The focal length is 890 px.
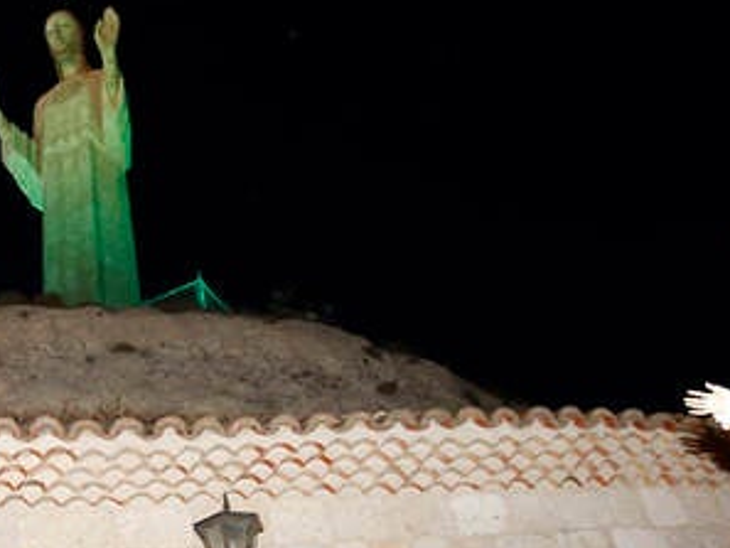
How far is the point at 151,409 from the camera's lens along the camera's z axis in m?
9.75

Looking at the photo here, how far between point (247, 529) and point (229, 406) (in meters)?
4.92

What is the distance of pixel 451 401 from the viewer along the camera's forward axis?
12014mm

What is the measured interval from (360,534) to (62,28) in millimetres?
13775

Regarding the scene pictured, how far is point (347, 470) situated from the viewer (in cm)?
698

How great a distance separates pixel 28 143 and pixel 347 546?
1242 centimetres

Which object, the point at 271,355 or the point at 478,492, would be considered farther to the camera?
the point at 271,355

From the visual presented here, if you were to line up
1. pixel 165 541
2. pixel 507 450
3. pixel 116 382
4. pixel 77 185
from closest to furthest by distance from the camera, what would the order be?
pixel 165 541
pixel 507 450
pixel 116 382
pixel 77 185

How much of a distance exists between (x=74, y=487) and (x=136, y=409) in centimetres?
348

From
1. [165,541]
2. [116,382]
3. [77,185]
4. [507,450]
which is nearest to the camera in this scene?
[165,541]

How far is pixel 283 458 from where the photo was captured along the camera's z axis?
268 inches

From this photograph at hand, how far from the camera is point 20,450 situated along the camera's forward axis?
618 centimetres

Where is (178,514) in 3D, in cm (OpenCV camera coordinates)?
(-139, 181, 643)

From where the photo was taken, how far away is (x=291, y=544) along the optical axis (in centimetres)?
655

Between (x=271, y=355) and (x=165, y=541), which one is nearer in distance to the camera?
(x=165, y=541)

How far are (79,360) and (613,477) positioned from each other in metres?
6.35

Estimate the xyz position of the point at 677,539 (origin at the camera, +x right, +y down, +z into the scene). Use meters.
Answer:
(2.39, 2.14, 7.63)

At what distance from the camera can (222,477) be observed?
21.7 ft

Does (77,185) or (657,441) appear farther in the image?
(77,185)

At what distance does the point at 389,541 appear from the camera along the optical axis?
6815 mm

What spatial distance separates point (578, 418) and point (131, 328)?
6.18 m

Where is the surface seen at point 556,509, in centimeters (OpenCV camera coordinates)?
(146, 189, 743)

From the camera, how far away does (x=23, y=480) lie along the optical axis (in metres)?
6.13
